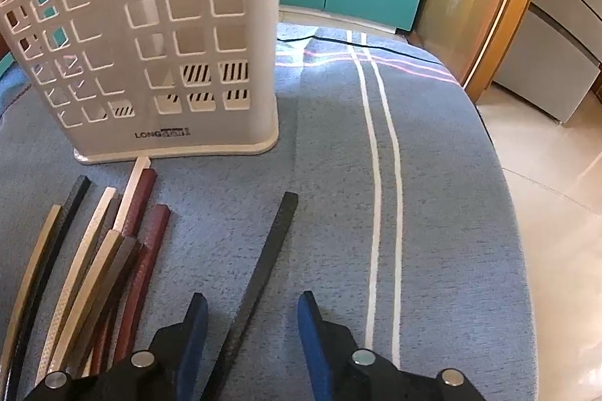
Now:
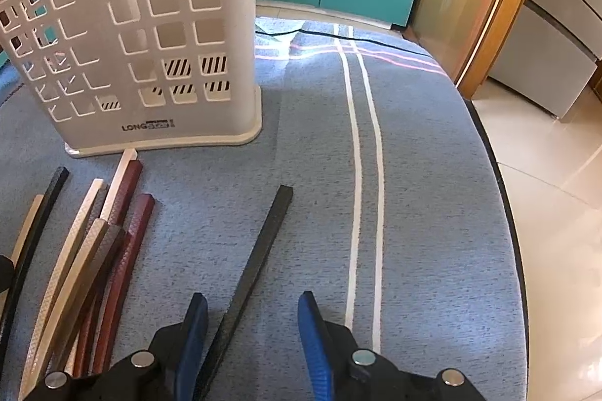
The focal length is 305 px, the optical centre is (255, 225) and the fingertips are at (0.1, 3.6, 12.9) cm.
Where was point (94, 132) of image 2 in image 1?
[105, 138]
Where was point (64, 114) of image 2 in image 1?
[75, 120]
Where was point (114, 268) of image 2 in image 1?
[130, 281]
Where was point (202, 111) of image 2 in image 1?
[219, 120]
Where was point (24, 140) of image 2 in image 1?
[32, 144]
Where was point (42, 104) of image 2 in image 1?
[51, 109]
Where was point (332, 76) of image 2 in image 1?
[348, 84]
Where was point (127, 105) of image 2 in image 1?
[141, 112]
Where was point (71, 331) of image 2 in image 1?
[88, 341]
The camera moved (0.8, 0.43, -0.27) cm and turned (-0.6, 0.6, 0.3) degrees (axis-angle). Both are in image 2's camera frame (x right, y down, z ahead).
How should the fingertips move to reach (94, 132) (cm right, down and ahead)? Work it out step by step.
Match in image 1: (105, 138)
Lens distortion: too large to triangulate
Depth by eye ≈ 15.9 cm
Right of the camera ≈ -9.7 cm
Down from the camera ≈ -5.6 cm
From the fingertips = (right, down, depth) − fingertips = (-9.7, -5.6, 15.9) − (0.1, 3.6, 12.9) = (-9.8, -9.2, 3.0) cm
Is that point where the fingertips would close? no
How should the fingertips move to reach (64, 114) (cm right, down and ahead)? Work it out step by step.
Match in image 1: (75, 120)
Lens distortion: too large to triangulate
Depth by eye ≈ 14.5 cm
Right of the camera ≈ -11.2 cm
Down from the camera ≈ -6.5 cm
From the fingertips = (right, down, depth) − fingertips = (-11.2, -6.5, 14.5) − (0.1, 3.6, 12.9) = (-11.3, -10.1, 1.6) cm
Is that point where the fingertips would close? no
